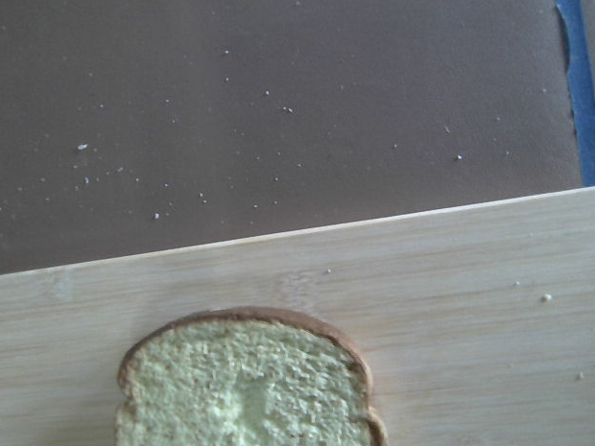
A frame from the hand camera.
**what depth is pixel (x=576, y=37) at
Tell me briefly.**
About 7.5 inches.

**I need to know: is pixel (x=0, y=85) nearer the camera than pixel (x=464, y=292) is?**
no

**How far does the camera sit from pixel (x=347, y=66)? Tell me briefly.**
About 8.0 inches.

